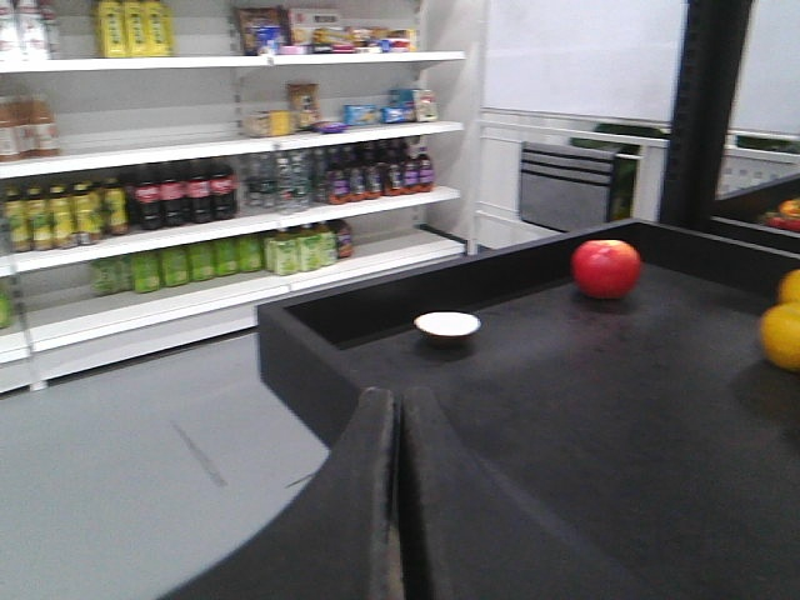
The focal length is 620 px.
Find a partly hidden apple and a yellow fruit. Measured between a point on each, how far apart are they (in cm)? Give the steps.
Partly hidden apple: at (606, 265), depth ~ 89.3 cm
Yellow fruit: at (779, 325), depth ~ 71.5 cm
Gap in the image plane ~ 15.5 cm
Depth gap = 89.3 - 71.5 = 17.8 cm
Straight-line distance = sqrt(gap in the image plane**2 + depth gap**2) = sqrt(15.5**2 + 17.8**2) = 23.6 cm
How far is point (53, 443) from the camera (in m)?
1.82
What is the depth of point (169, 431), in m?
1.86
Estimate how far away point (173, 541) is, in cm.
143.4
